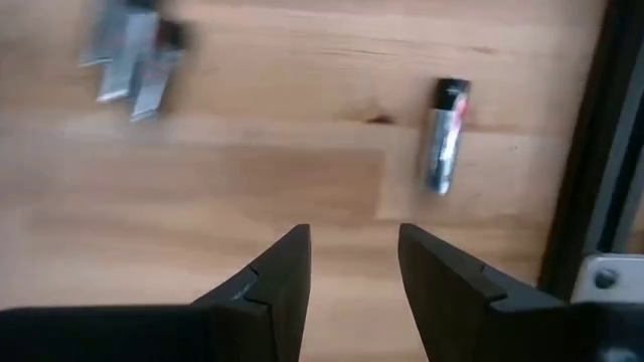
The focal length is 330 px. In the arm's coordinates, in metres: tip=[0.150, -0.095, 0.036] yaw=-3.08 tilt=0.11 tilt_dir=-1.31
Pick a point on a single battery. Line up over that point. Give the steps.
Single battery: at (445, 150)
Going straight down, the gripper lands at: (353, 194)
Error right in the image: about 0.040 m
Error up in the image: about 0.023 m
Image right, in the arm's axes = (cos(yaw), sin(yaw)) = (cos(-3.08), sin(-3.08)) = (-0.998, -0.062)
Image up, in the arm's axes = (-sin(yaw), cos(yaw)) = (0.062, -0.998)
Move = error right * image right + error up * image up = 0.040 * (-0.998, -0.062) + 0.023 * (0.062, -0.998) = (-0.038, -0.025) m
New position = tip + move = (0.150, -0.095) + (-0.038, -0.025) = (0.112, -0.120) m
Length of the move = sqrt((-0.038)^2 + (-0.025)^2) = 0.045 m
Already lined up (within 0.02 m)? 0.045 >= 0.02, so no
